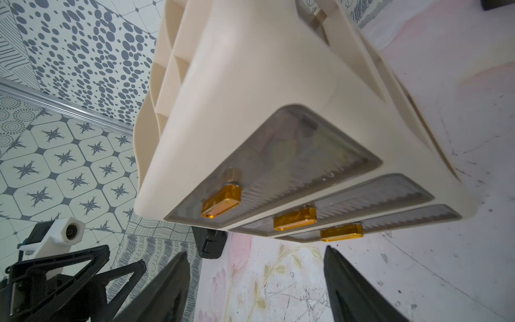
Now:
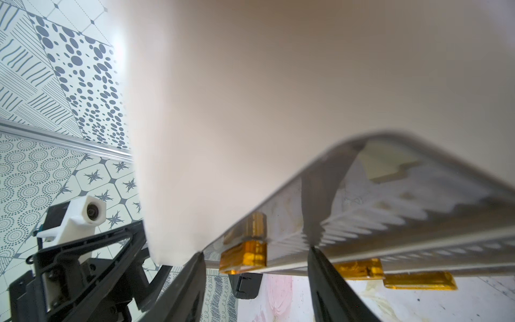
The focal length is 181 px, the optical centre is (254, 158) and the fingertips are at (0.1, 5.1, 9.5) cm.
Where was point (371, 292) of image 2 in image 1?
[309, 243]
